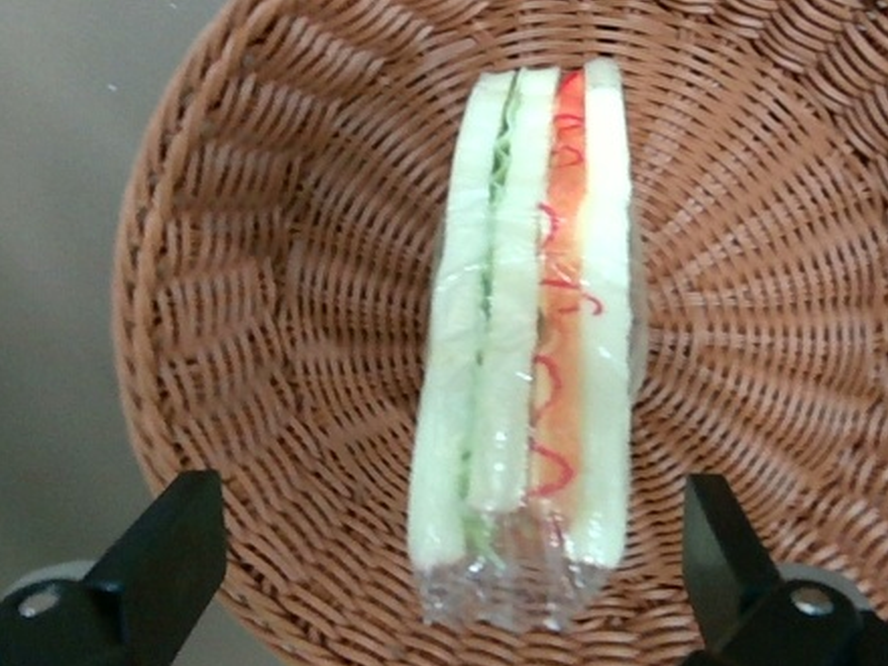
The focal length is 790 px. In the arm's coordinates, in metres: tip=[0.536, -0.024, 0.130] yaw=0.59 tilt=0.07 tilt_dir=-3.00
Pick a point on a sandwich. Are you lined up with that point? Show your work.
Sandwich: pixel (533, 346)
Where the gripper would land: (465, 466)
Offset right in the picture ≈ 0.015 m
Offset up in the picture ≈ 0.022 m
Picture right, in the arm's axes = (cos(yaw), sin(yaw)) = (cos(0.59), sin(0.59)) = (0.831, 0.556)
Picture up, in the arm's axes = (-sin(yaw), cos(yaw)) = (-0.556, 0.831)
Move = offset right · picture right + offset up · picture up = 0.015 · (0.831, 0.556) + 0.022 · (-0.556, 0.831) = (0.000, 0.027) m
New position = tip + move = (0.536, -0.024) + (0.000, 0.027) = (0.536, 0.003) m
Distance to move = √(0.000² + 0.027²) = 0.027 m
Lined up (within 0.02 m)? 0.027 ≥ 0.02, so no
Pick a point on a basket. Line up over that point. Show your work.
Basket: pixel (271, 144)
Where the gripper would land: (465, 466)
Offset right in the picture ≈ -0.075 m
Offset up in the picture ≈ 0.069 m
Picture right, in the arm's axes = (cos(yaw), sin(yaw)) = (cos(0.59), sin(0.59)) = (0.831, 0.556)
Picture up, in the arm's axes = (-sin(yaw), cos(yaw)) = (-0.556, 0.831)
Move = offset right · picture right + offset up · picture up = -0.075 · (0.831, 0.556) + 0.069 · (-0.556, 0.831) = (-0.101, 0.016) m
New position = tip + move = (0.536, -0.024) + (-0.101, 0.016) = (0.435, -0.008) m
Distance to move = √((-0.101)² + 0.016²) = 0.102 m
Lined up already (within 0.02 m)? 0.102 ≥ 0.02, so no
